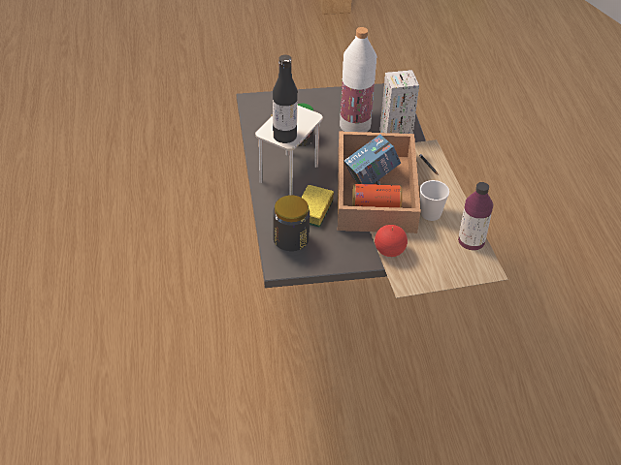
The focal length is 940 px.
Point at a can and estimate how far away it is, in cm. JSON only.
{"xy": [376, 196], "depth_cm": 234.9}
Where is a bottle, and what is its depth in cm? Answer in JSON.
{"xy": [358, 84], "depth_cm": 249.8}
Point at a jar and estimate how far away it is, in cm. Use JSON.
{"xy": [291, 223], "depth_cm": 222.4}
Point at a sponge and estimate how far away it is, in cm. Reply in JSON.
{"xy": [317, 203], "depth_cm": 236.8}
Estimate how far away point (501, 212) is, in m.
3.763
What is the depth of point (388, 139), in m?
2.506
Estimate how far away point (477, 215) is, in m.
2.226
